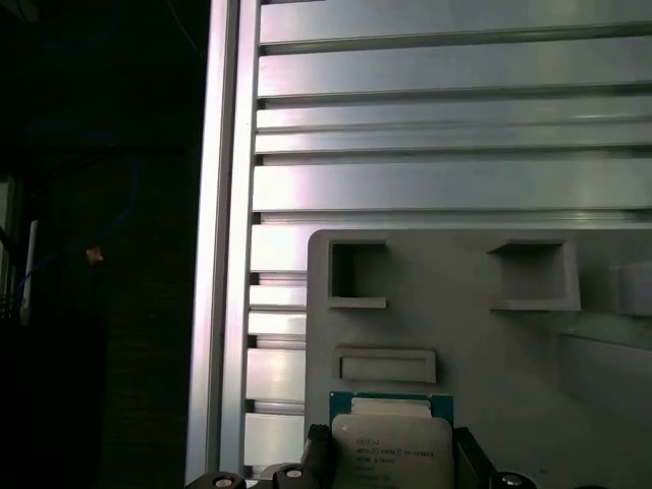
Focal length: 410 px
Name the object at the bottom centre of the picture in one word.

Processor

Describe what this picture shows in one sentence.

A gripper at the bottom edge is at a computer processor over a grey fixture, which sits on a slotted metal surface beside a dark area.

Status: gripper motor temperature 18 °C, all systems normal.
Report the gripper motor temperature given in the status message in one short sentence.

The gripper motor temperature is 18 °C.

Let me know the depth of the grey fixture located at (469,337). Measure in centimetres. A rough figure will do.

The grey fixture located at (469,337) appears at a camera distance of 22 centimetres.

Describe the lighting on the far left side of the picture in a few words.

Very dark and underexposed

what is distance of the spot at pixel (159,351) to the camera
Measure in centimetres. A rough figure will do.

The spot at pixel (159,351) is at a depth of 116 centimetres.

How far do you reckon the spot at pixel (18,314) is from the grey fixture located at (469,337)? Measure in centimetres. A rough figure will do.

As the crow flies, the spot at pixel (18,314) to the grey fixture located at (469,337) is 135 centimetres.

